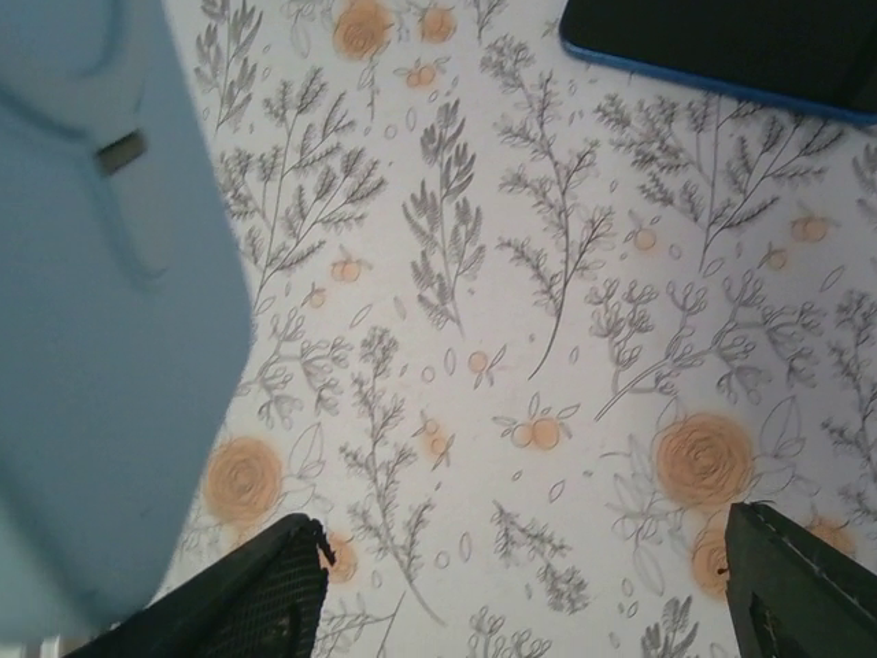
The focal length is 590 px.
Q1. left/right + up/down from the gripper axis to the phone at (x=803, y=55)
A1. 113mm to the right, 72mm up

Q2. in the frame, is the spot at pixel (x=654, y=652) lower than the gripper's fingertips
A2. yes

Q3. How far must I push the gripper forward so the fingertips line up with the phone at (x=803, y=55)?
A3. 204mm

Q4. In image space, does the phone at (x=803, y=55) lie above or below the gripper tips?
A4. above

